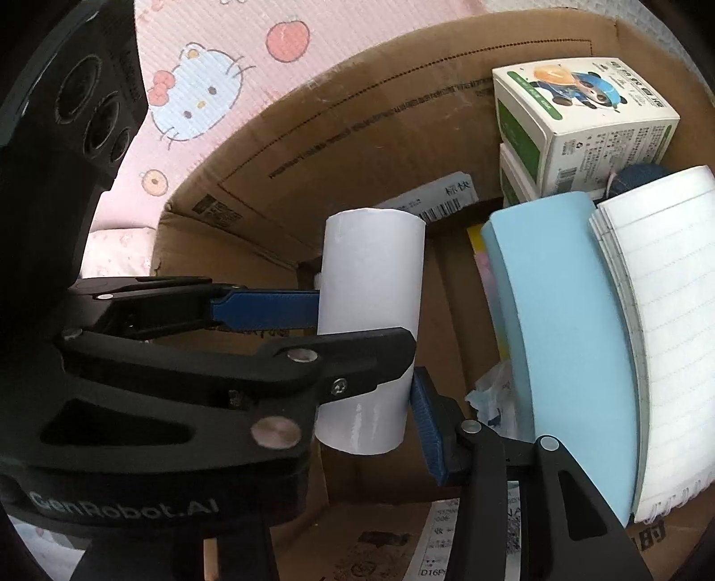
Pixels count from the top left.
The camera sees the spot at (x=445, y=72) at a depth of 9.0 centimeters.
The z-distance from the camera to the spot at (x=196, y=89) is 26.1 centimeters.
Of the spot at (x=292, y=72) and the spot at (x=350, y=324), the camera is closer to the spot at (x=350, y=324).
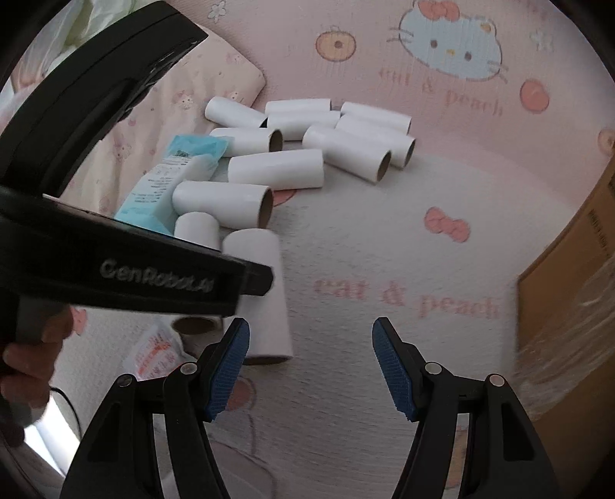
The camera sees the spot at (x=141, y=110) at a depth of 27.1 centimeters.
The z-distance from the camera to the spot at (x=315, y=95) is 34.8 centimeters.
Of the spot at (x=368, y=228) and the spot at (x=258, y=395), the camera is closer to the spot at (x=258, y=395).
